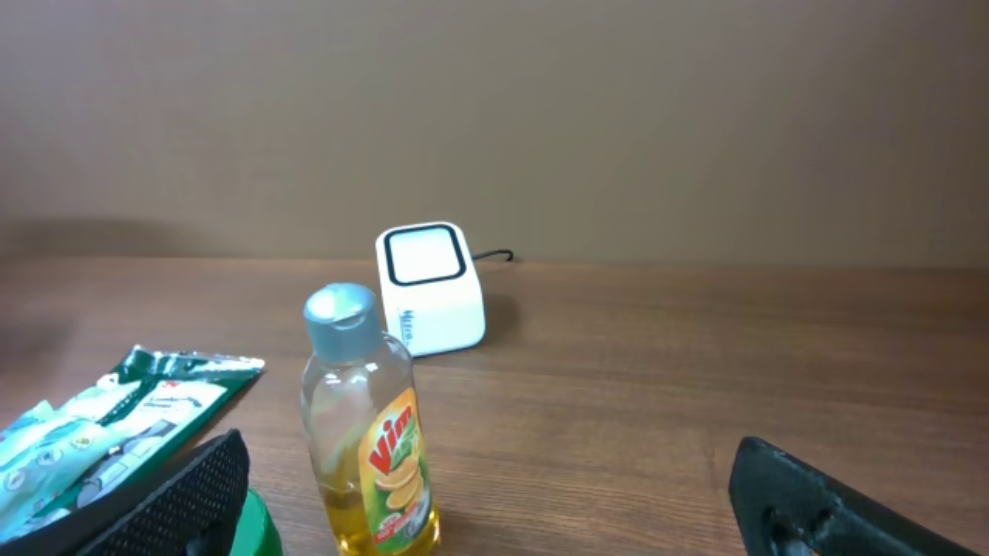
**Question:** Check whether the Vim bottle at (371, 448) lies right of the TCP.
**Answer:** No

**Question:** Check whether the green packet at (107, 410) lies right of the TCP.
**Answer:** No

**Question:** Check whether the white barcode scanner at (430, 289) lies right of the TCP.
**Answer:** No

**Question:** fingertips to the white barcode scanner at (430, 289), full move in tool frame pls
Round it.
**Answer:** 6 centimetres left; 13 centimetres down; 33 centimetres forward

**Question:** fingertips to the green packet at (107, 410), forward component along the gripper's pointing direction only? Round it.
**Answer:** 24 centimetres

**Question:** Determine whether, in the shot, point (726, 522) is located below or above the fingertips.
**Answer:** Below

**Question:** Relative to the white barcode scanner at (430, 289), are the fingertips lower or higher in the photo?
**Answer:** Lower

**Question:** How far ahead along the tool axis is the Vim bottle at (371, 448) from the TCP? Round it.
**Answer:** 10 centimetres

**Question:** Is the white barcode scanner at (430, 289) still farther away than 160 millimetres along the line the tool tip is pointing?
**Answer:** Yes

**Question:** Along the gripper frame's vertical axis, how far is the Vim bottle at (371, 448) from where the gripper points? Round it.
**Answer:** 10 centimetres down

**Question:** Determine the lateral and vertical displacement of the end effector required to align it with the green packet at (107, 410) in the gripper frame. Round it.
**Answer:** 31 centimetres left; 19 centimetres down

